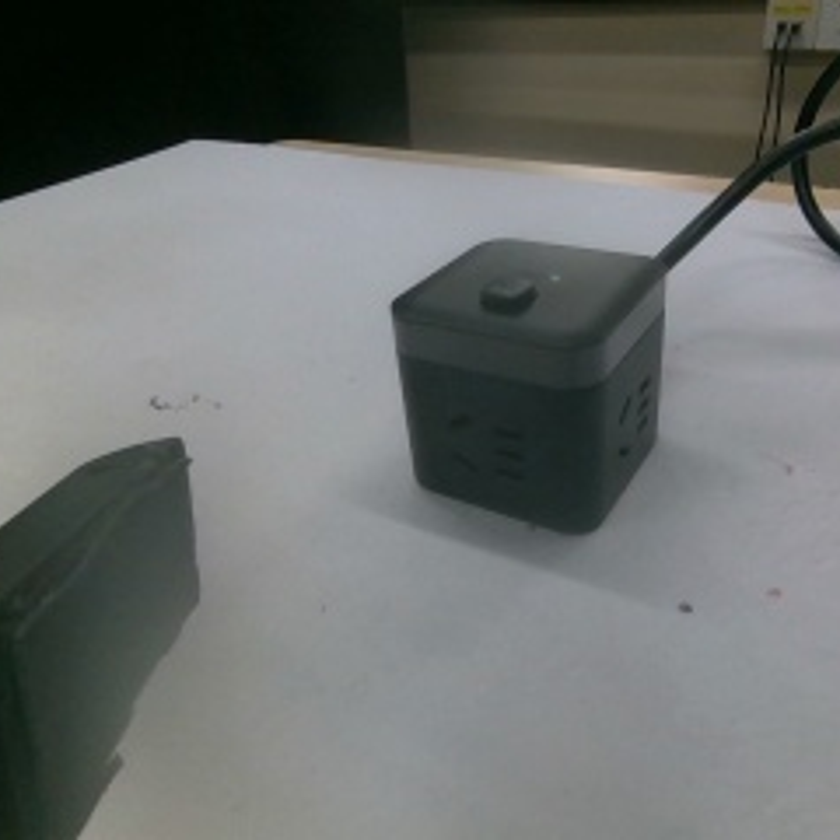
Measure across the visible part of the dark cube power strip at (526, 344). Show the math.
Actual size ≈ 7.8 cm
Endpoints: (515, 516), (534, 243)
Size in pixels = √((534 - 515)² + (516 - 243)²) = 274 px
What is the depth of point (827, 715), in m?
0.151
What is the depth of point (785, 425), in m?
0.236
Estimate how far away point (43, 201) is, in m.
0.529
